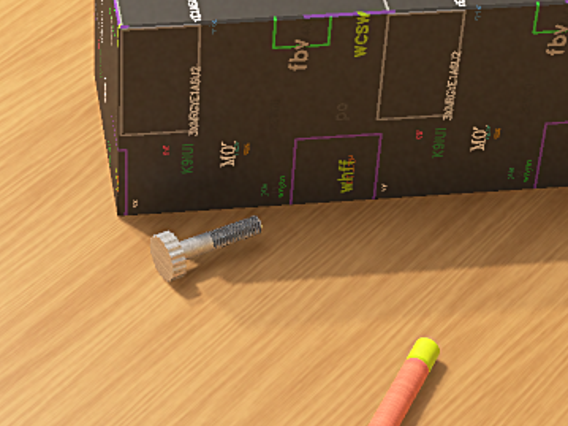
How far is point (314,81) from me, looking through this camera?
0.595 metres.
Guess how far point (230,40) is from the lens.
0.581 metres.
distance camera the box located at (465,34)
0.594 metres.
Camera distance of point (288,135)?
0.607 metres.
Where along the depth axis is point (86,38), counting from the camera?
0.688 metres.
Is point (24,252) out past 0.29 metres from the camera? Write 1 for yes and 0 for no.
1
